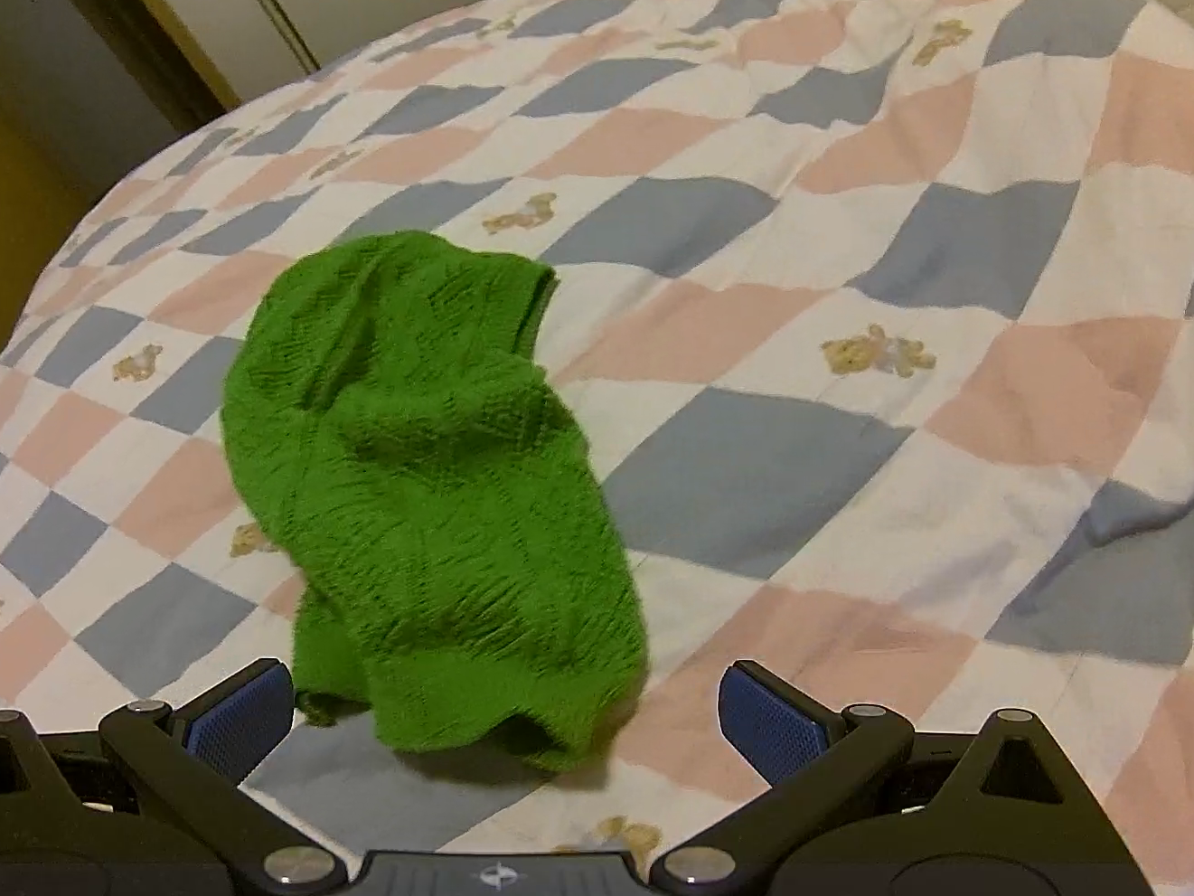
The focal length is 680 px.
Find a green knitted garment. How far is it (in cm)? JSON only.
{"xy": [404, 450], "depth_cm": 47.8}
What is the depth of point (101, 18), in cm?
215.8
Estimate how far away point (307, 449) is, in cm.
45.5
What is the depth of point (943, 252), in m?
0.400
